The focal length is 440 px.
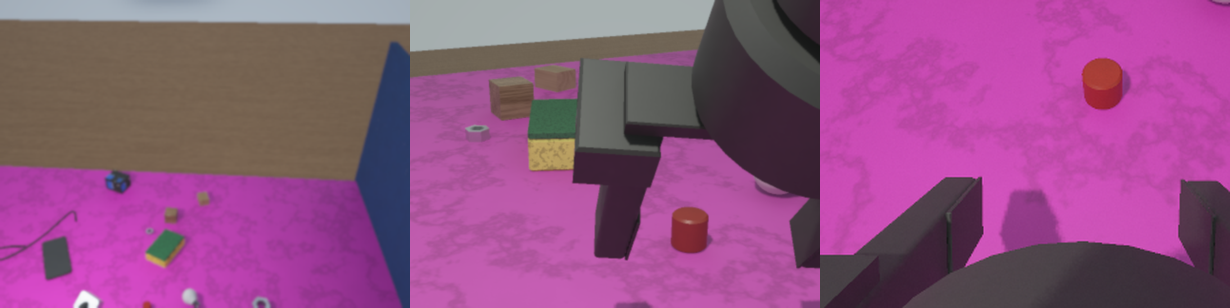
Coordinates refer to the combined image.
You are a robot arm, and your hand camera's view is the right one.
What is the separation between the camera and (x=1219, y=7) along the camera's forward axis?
25.4 cm

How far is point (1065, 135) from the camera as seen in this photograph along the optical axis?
0.23 meters

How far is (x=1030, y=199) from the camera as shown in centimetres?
21.7

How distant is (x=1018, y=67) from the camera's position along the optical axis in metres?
0.26

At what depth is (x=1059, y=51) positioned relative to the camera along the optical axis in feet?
0.85

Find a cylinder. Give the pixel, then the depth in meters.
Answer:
[1102,83], 0.217 meters

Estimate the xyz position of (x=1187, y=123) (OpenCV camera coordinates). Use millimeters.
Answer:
(85, -16, 221)

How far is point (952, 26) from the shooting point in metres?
0.28

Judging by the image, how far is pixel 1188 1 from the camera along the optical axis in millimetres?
261

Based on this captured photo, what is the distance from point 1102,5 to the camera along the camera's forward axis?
27.1 cm

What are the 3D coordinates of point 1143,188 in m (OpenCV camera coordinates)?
(0.058, 0.017, 0.209)
